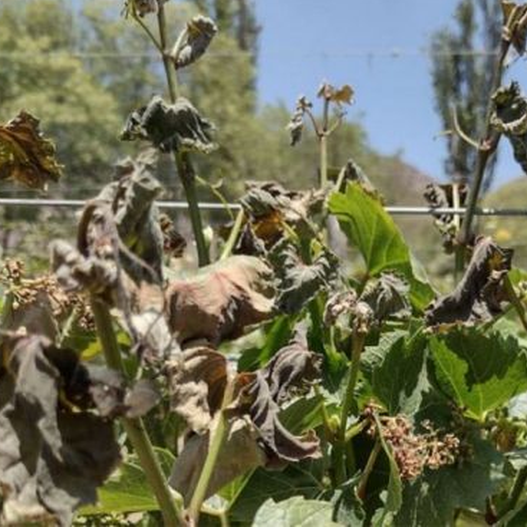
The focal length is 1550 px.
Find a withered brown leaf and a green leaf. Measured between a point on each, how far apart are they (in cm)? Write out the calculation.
Withered brown leaf: pixel (220, 300), depth ≈ 116.8 cm
Green leaf: pixel (378, 239), depth ≈ 145.3 cm
Gap across the image ≈ 14.4 cm
Depth gap = 145.3 - 116.8 = 28.5 cm
Total distance = √(gap across the image² + depth gap²) = √(14.4² + 28.5²) = 31.9 cm
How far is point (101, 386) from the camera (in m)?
0.928
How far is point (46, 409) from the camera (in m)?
0.918
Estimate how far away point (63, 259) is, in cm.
89.9
